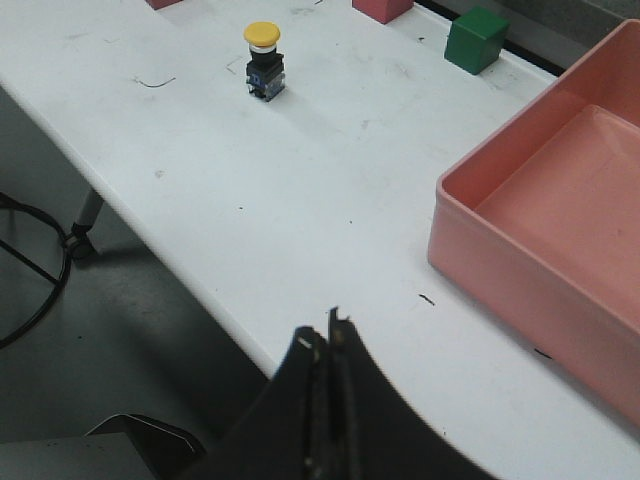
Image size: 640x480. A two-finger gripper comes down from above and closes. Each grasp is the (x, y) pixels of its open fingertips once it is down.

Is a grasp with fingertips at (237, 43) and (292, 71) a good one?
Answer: Yes

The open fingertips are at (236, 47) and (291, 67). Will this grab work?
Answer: Yes

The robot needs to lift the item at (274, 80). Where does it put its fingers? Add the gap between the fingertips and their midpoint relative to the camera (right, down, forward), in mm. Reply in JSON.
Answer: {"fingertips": [[236, 58], [291, 55]], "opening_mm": 59, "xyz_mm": [-57, -185, 534]}

